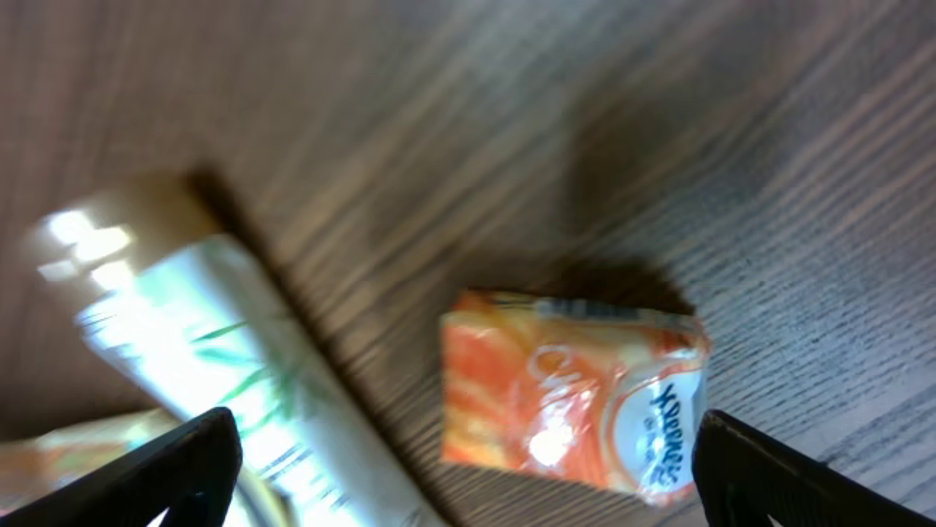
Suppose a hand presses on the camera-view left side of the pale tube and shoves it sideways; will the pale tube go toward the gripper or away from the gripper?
toward the gripper
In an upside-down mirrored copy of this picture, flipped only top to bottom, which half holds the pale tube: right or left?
left
